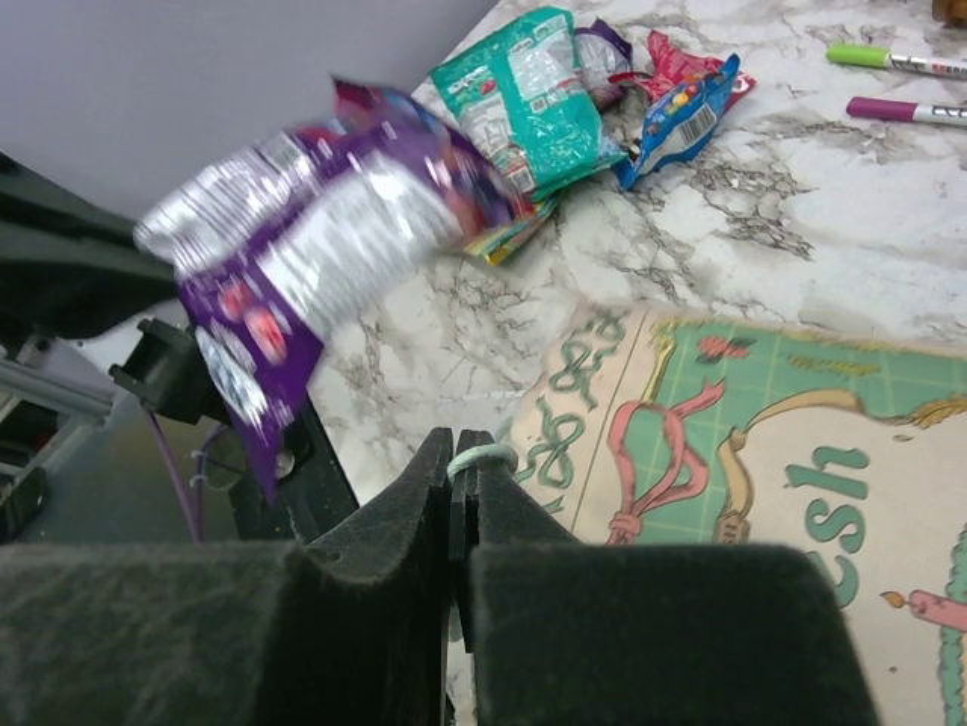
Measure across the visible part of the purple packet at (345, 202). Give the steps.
True size ≈ 12.9 cm
Endpoints: (205, 362), (426, 112)
Size in the image = √((426 - 205)² + (362 - 112)²) = 334 px
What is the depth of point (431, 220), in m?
0.21
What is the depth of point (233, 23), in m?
0.65
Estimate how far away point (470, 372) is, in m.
0.51
